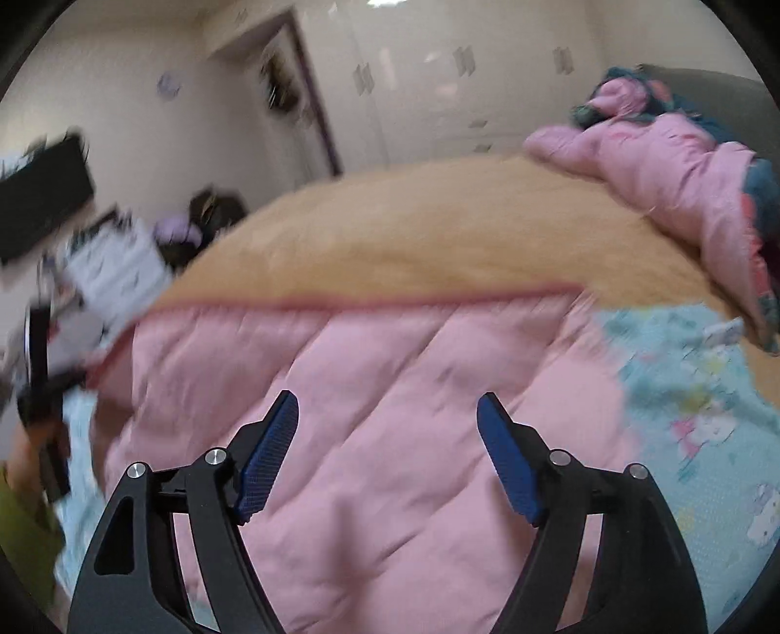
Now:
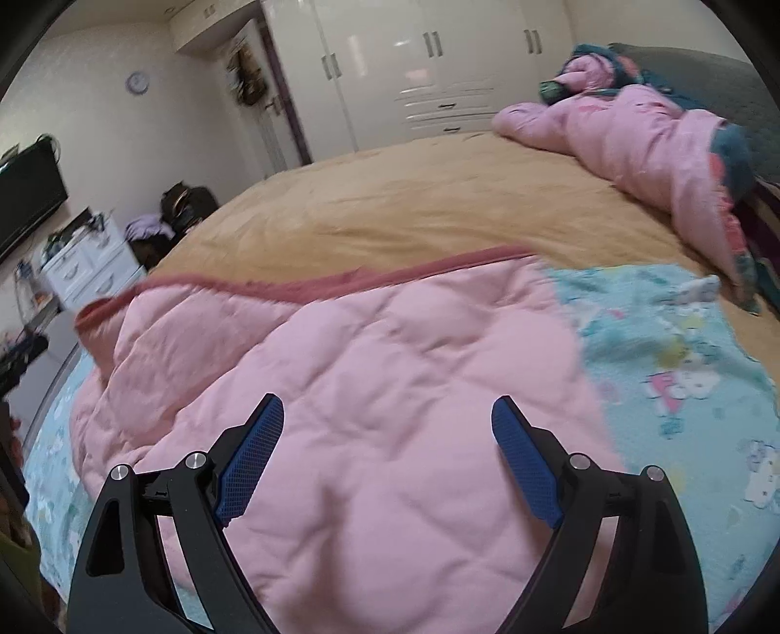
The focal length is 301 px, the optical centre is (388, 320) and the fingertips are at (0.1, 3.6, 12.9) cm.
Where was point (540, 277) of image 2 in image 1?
[584, 319]
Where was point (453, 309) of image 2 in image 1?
[497, 349]
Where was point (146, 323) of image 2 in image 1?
[171, 345]
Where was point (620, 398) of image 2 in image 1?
[644, 444]
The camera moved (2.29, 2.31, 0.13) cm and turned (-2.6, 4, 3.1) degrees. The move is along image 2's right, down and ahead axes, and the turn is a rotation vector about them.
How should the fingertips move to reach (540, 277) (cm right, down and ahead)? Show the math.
In image 1: (584, 319)
Lens distortion: too large to triangulate
Depth ≈ 20.0 cm
Right of the camera ≈ 11.3 cm
Down from the camera ≈ -3.2 cm
Offset = (right, down, depth) − fingertips = (11.3, -3.2, 20.0) − (0.1, 3.6, 12.9) = (11.2, -6.8, 7.1) cm
Would the fingertips close on that exact spot? no
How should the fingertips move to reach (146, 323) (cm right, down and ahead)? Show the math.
In image 1: (171, 345)
Lens distortion: too large to triangulate
Depth ≈ 18.1 cm
Right of the camera ≈ -19.3 cm
Down from the camera ≈ 0.2 cm
Offset = (right, down, depth) − fingertips = (-19.3, 0.2, 18.1) − (0.1, 3.6, 12.9) = (-19.4, -3.4, 5.2) cm
Would the fingertips close on that exact spot? no
